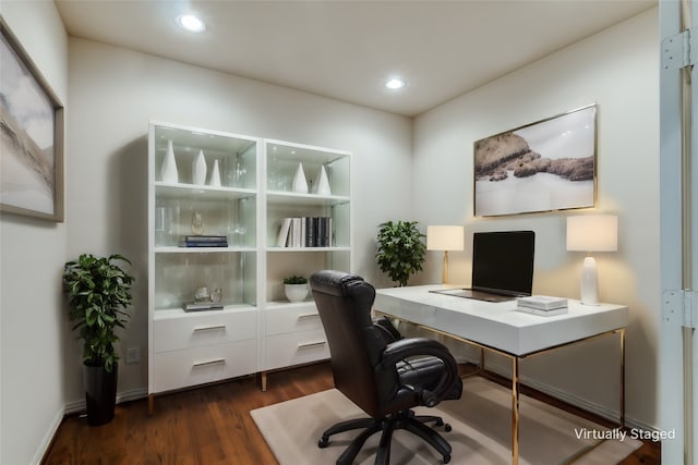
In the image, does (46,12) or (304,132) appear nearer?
(46,12)

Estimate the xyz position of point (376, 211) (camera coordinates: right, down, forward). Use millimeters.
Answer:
(305, -227, 3879)

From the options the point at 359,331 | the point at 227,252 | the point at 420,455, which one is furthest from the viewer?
the point at 227,252

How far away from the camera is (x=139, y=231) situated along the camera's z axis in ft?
8.81

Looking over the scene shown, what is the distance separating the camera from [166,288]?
2.80 m

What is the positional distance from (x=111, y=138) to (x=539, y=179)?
10.8 ft

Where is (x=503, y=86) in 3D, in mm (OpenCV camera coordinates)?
(1359, -1287, 3117)

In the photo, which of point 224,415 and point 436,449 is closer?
point 436,449

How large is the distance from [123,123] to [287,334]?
2.06 meters

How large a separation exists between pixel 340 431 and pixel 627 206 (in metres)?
2.29

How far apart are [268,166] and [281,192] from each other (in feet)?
1.11

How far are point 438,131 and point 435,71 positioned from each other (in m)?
0.82

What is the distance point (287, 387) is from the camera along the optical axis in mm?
2887

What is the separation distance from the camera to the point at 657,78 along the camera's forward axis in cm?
215

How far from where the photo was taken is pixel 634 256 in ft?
7.39

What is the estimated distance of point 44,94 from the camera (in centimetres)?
193

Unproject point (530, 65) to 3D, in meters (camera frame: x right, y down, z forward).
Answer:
(1.48, -1.36, 2.89)

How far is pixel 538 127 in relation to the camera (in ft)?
9.21

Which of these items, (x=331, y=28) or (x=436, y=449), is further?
(x=331, y=28)

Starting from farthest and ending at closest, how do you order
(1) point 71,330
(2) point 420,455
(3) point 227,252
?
1. (3) point 227,252
2. (1) point 71,330
3. (2) point 420,455

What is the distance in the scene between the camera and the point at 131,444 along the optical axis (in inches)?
81.1

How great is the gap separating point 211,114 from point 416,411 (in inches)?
111

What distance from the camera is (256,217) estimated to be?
2.87m
